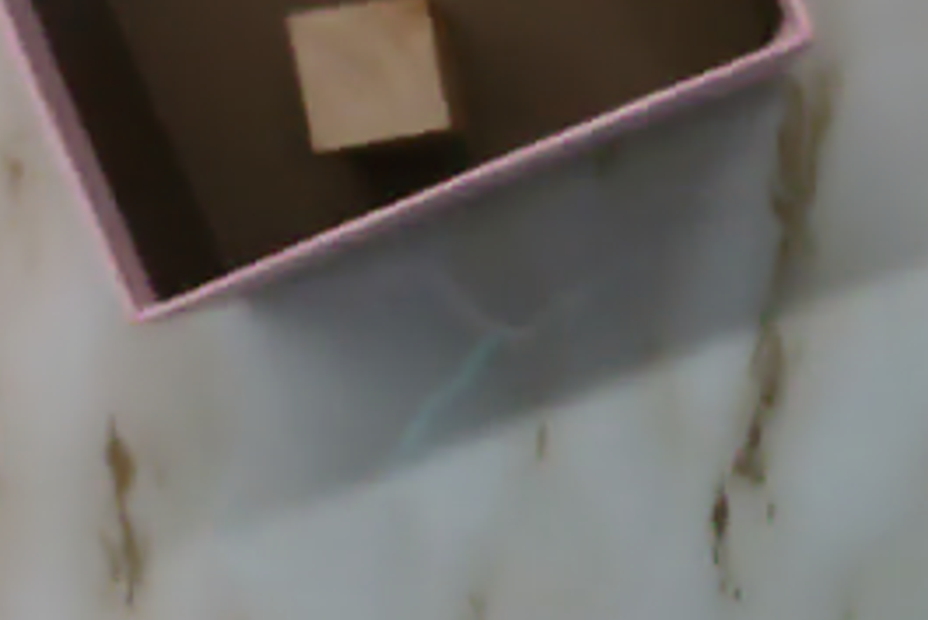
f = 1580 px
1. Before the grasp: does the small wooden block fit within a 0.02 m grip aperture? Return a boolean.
False
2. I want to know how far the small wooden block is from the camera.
0.342 m.
